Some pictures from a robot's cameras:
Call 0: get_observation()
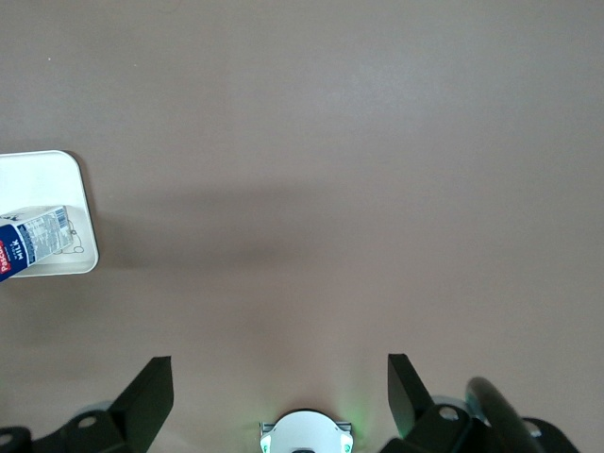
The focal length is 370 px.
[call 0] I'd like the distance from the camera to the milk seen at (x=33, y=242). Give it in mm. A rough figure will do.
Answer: 555
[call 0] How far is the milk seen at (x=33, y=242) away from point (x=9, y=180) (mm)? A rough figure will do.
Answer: 153
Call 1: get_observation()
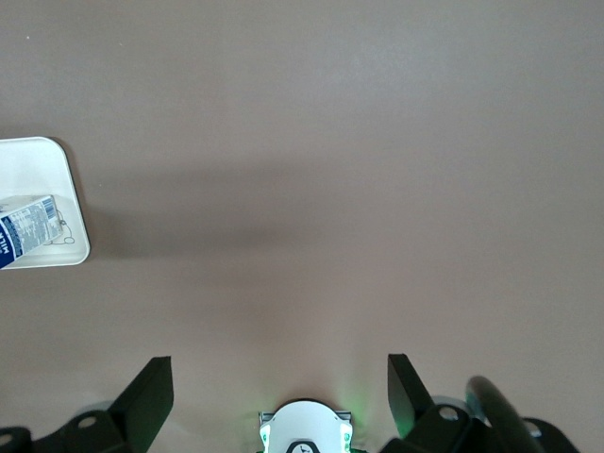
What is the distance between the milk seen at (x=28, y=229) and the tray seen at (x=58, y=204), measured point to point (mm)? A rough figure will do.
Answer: 74
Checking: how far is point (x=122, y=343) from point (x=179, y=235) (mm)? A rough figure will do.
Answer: 258
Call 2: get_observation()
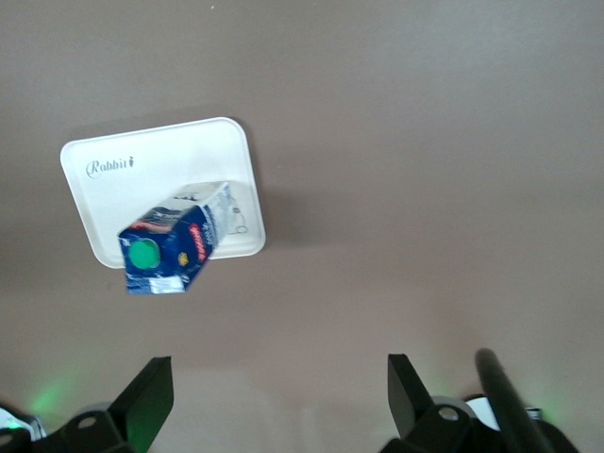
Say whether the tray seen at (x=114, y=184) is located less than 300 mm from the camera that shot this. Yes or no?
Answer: No.
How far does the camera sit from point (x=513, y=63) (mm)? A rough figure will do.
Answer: 469
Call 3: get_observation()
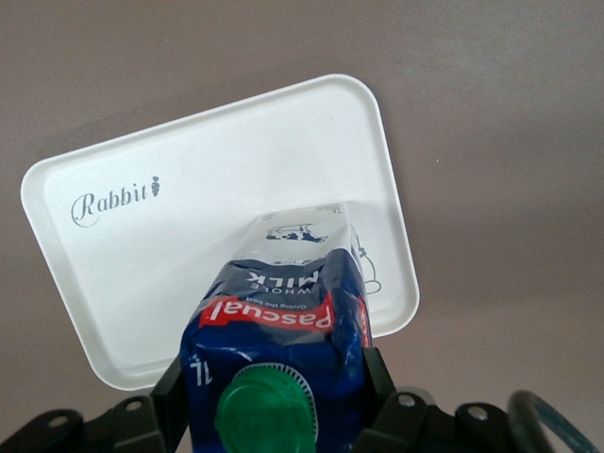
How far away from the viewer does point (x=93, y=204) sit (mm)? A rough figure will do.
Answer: 307
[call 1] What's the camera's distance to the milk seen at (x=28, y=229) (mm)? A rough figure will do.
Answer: 548
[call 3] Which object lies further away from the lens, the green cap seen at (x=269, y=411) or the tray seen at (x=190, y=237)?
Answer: tray
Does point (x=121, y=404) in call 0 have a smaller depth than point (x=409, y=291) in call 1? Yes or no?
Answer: Yes.
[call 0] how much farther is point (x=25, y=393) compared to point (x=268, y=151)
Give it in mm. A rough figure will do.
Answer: 137
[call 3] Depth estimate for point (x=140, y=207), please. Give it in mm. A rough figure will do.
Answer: 306
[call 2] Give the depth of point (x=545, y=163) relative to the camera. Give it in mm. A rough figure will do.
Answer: 506
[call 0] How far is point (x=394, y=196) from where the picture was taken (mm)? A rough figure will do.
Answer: 614
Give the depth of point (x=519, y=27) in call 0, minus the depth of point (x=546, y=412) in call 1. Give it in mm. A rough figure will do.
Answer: -172
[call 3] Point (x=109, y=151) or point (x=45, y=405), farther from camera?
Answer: point (x=45, y=405)
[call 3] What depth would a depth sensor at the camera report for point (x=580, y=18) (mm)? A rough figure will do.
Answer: 268
